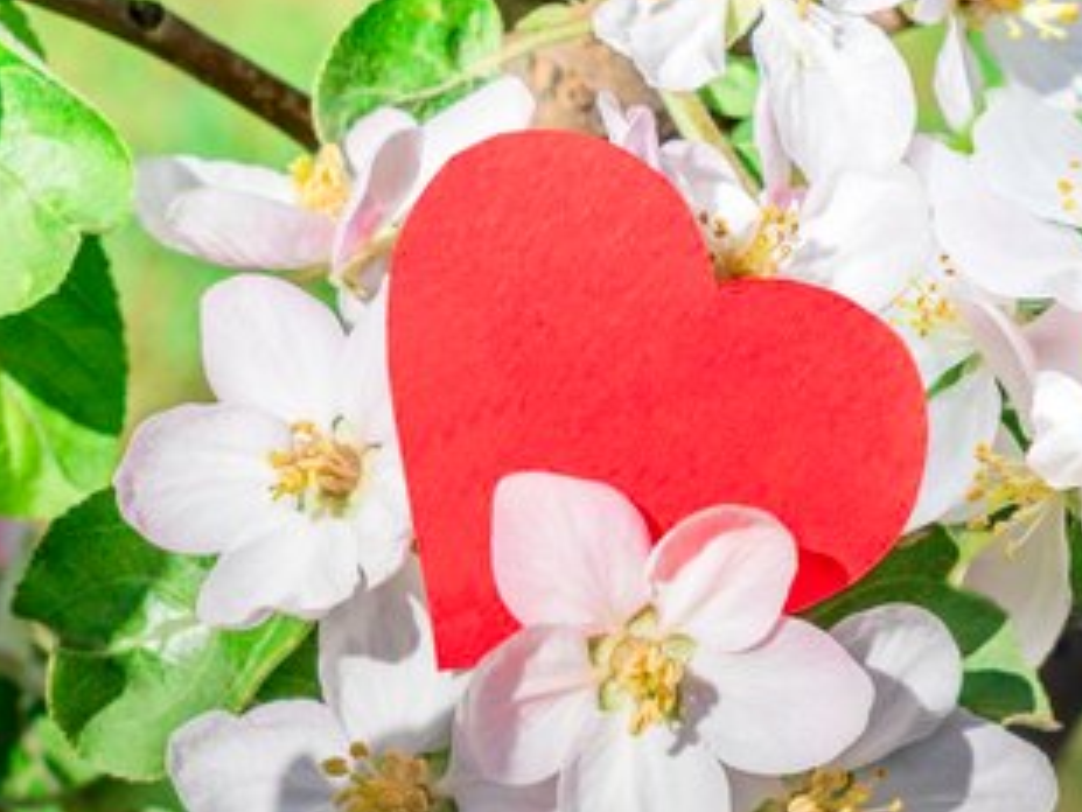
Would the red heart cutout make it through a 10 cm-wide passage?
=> yes
